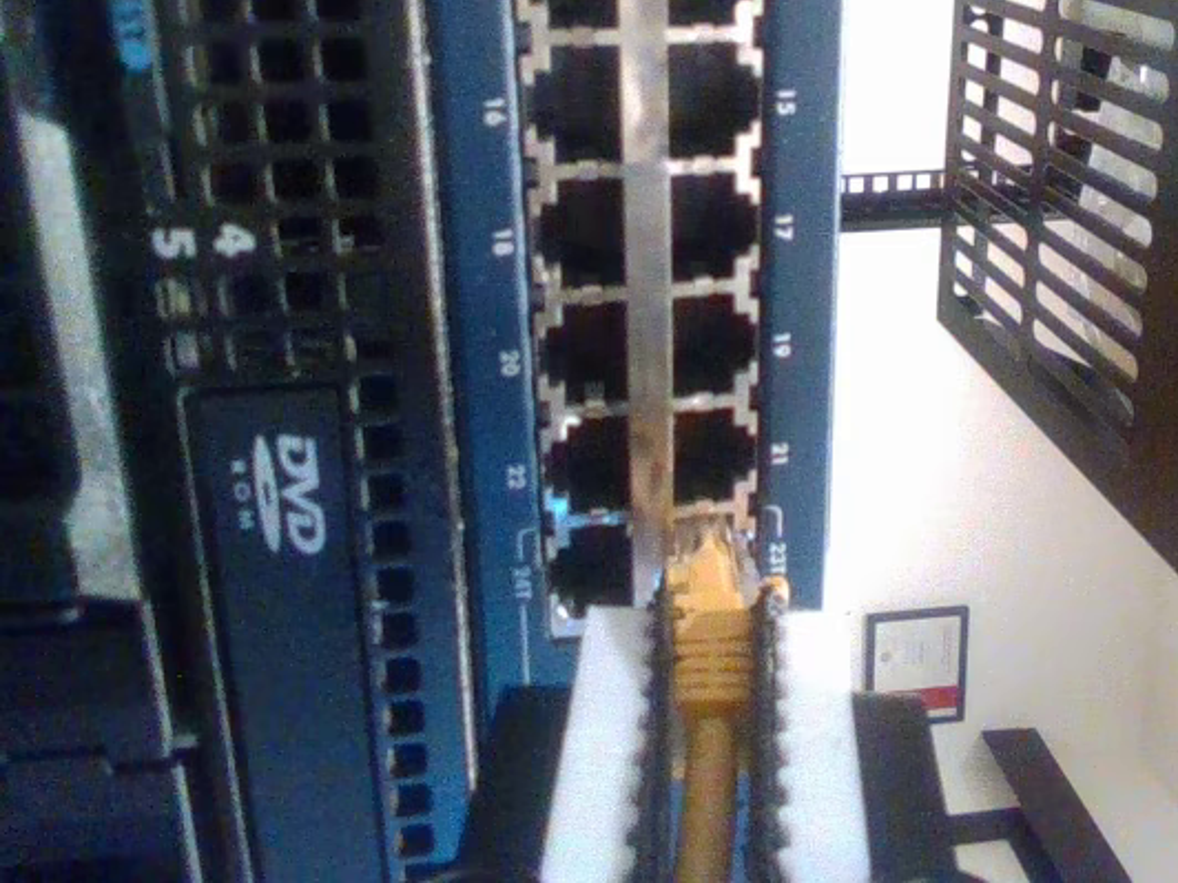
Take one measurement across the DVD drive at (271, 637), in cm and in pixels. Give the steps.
Actual size ≈ 1.5 cm
Edges: (217, 642), (360, 631)
Size in the image = sqrt((360 - 217)^2 + (642 - 631)^2) = 143 px
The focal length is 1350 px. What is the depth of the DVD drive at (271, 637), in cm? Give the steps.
Depth = focal length * actual size / size in the image = 1350 * 1.5 / 143 = 14.2 cm
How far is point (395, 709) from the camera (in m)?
0.157
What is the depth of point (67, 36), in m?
0.121
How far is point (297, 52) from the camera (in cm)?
12.8
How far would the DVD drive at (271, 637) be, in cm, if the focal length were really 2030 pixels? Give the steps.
Depth = focal length * actual size / size in the image = 2030 * 1.5 / 143 = 21.3 cm
